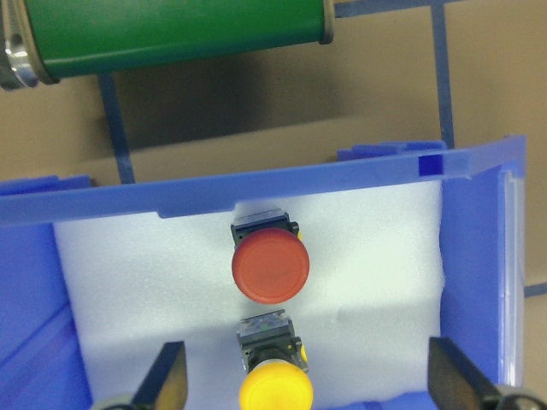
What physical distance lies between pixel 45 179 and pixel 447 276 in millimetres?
261

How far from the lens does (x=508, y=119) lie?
298 millimetres

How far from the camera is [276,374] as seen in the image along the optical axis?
20.1cm

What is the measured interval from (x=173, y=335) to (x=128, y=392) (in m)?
0.053

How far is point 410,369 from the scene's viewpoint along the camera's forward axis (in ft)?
0.956

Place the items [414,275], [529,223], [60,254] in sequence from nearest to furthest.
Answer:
[60,254] → [414,275] → [529,223]

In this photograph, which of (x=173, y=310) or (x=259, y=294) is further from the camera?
(x=173, y=310)

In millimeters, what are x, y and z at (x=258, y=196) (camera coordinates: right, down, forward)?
(-7, -4, 154)

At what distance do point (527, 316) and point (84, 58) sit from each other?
368 mm

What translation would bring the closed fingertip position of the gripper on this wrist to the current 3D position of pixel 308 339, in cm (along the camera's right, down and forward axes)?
(1.2, 3.8, 12.2)

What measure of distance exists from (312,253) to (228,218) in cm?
6.2

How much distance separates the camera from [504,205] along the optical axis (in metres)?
0.233

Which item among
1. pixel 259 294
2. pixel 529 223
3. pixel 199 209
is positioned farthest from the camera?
pixel 529 223

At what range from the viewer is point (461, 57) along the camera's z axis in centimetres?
28.8

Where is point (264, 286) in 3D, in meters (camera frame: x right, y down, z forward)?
(-0.005, 0.040, 0.193)

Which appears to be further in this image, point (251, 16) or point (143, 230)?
point (143, 230)

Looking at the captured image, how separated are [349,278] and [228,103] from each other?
149mm

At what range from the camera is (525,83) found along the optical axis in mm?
294

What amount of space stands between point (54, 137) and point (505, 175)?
0.293m

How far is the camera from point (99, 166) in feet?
0.922

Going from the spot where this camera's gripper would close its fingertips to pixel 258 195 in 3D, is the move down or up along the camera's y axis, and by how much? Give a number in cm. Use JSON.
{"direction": "up", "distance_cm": 6.1}

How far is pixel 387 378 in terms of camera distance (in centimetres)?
29.2

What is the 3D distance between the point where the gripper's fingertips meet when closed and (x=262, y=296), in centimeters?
4.1

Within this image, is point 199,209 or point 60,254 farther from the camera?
point 60,254

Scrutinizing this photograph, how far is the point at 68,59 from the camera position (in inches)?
8.06

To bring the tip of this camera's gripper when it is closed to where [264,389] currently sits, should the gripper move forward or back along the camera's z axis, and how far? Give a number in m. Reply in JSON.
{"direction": "forward", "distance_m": 0.039}

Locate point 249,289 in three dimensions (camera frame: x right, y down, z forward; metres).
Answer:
(-0.013, 0.041, 0.193)
